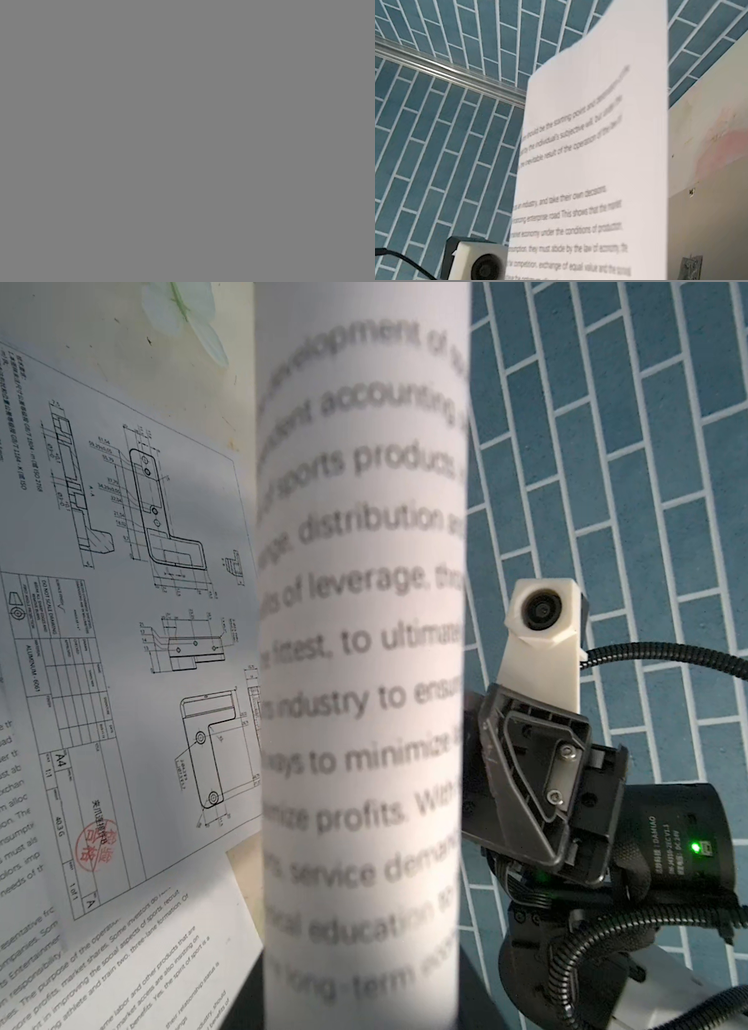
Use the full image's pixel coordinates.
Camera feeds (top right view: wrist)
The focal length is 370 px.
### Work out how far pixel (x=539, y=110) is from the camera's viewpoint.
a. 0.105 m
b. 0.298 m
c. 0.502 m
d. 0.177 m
d. 0.177 m

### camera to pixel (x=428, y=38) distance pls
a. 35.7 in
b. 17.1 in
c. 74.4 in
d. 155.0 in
a. 35.7 in

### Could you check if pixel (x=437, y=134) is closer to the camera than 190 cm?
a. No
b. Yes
b. Yes

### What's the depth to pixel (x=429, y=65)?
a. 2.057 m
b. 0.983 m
b. 0.983 m

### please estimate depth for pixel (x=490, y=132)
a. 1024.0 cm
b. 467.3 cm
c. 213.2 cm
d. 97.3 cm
d. 97.3 cm

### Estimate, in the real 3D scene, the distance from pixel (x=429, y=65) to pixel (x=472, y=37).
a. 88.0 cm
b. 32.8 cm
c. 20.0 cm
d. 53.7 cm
c. 20.0 cm

